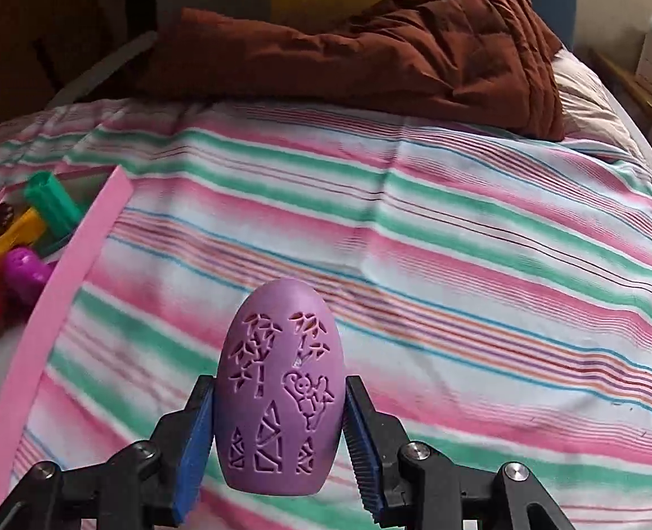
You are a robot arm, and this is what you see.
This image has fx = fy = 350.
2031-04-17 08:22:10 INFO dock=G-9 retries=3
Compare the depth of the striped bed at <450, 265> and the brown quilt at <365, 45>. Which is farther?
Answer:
The brown quilt
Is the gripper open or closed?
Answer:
Partly open, gripping an object
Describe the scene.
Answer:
A black two-fingered gripper holds a purple, egg-shaped object with carved designs above a bed with a striped sheet. A pink-edged box of colorful items sits on the left. A bunched reddish-brown quilt lies at the far end of the bed.
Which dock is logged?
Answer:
G-9
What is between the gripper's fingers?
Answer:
A purple carved egg-shaped object
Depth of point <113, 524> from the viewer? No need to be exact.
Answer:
43 millimeters
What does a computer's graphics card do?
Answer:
It processes and renders images for display on a screen.
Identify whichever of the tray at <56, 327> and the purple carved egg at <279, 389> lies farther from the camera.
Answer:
The tray
